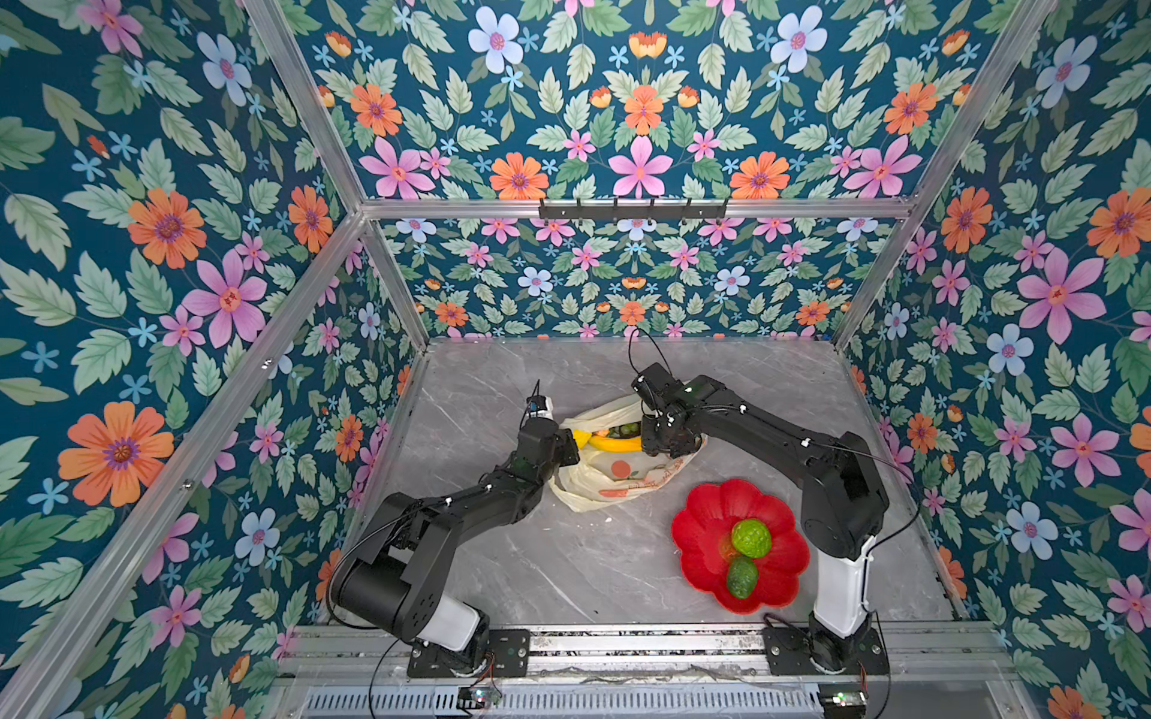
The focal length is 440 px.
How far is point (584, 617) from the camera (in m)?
0.798
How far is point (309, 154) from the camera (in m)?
0.821
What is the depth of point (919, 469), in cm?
97.0
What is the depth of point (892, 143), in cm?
86.1
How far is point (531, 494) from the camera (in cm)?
69.0
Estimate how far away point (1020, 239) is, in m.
0.732
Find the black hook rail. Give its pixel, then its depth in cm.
(690, 210), 93.5 cm
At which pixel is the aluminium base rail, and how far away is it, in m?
(707, 657), 0.753 m
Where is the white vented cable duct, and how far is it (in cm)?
(666, 701), 71.6 cm
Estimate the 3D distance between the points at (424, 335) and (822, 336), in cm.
113.8
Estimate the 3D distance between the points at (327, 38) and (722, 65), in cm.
66.0
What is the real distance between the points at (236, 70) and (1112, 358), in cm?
132.7
